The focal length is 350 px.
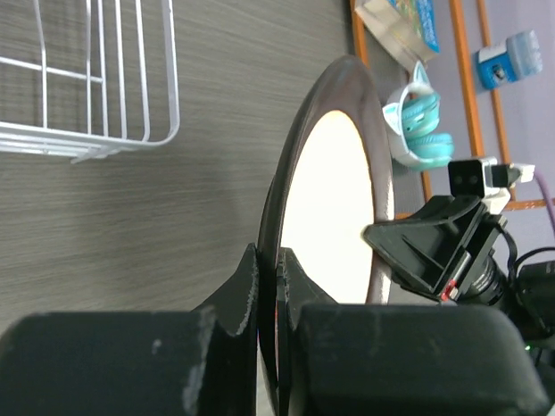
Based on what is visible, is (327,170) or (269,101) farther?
(269,101)

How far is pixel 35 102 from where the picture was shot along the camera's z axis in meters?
0.266

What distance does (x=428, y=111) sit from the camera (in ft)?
1.767

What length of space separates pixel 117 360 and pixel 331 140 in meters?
0.187

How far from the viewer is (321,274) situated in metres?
0.214

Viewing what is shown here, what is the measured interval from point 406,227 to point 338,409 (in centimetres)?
28.4

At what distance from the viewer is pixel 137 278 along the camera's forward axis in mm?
299

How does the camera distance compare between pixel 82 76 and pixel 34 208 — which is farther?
pixel 82 76

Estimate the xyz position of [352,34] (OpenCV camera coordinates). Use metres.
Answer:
(0.127, -0.291, 0.587)

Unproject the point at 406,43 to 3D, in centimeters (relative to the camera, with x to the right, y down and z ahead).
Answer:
(22.7, -28.9, 61.2)

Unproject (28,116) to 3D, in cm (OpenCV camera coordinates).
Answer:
(-18.6, -6.9, 26.1)

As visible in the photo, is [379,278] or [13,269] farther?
[379,278]

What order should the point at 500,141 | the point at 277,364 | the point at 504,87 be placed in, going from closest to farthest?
the point at 277,364 < the point at 500,141 < the point at 504,87

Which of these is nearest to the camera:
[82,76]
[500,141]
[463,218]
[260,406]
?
[82,76]

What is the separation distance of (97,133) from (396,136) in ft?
1.341

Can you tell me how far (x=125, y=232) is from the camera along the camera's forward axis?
29.7 cm

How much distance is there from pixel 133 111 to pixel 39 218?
0.121 meters

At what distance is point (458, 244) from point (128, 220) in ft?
0.939

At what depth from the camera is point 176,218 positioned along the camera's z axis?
0.331 metres

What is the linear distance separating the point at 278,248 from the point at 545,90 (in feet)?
2.254

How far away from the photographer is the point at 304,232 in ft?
0.616

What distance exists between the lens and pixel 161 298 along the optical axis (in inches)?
12.23

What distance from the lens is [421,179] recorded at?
25.84 inches
